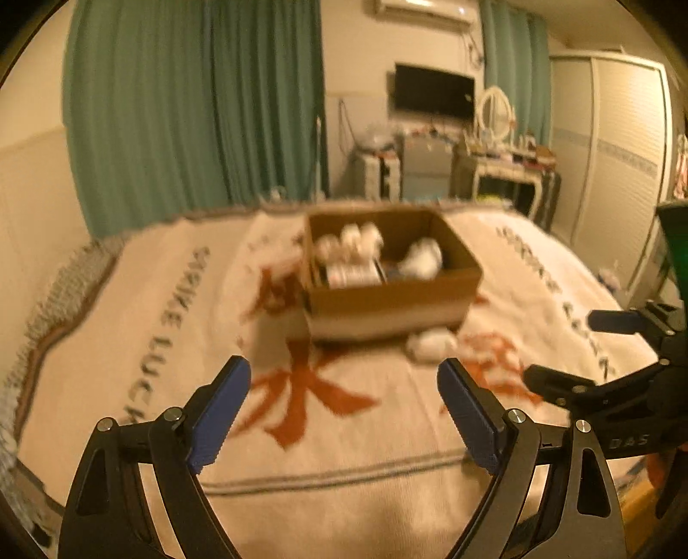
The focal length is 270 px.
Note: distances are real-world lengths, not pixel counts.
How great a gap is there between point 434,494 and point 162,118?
1.794 m

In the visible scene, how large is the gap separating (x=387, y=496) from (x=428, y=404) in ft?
0.353

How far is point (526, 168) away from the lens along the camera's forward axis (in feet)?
5.371

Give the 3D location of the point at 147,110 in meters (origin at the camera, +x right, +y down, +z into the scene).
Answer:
(-1.005, -0.927, 0.858)

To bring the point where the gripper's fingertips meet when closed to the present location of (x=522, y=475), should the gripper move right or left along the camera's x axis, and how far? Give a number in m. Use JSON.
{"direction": "right", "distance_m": 0.048}

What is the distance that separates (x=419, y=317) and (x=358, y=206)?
16.37 inches

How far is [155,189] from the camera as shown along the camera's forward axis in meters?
1.074

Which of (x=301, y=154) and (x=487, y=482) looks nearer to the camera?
(x=487, y=482)

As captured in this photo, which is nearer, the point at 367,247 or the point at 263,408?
the point at 263,408

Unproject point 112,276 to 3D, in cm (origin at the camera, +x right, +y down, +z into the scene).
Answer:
(-58.9, -3.2, 49.5)

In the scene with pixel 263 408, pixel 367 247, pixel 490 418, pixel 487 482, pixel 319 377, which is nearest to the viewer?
pixel 490 418

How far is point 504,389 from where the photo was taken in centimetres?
24.8

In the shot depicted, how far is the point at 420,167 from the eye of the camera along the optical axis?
1728mm

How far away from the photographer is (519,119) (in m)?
1.668

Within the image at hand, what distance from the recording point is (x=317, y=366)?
316 millimetres

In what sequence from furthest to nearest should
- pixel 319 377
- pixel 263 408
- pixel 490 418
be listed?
pixel 319 377 > pixel 263 408 > pixel 490 418

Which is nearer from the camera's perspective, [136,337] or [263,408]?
[263,408]

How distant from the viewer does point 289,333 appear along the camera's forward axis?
1.213 ft

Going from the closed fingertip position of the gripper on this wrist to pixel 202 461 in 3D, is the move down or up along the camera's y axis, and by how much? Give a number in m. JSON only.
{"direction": "down", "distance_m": 0.017}

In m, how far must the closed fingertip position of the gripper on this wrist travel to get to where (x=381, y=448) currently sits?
0.154

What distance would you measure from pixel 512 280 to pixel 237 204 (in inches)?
89.15

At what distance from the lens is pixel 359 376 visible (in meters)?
0.296

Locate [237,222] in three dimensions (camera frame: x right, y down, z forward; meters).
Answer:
(-0.264, -0.171, 0.625)

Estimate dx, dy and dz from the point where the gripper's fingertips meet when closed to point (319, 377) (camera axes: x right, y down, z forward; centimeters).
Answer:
(-2.6, 6.9, 16.9)

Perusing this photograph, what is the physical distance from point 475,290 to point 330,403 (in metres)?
0.217

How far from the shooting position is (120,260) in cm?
53.4

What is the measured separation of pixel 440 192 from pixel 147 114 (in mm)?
2031
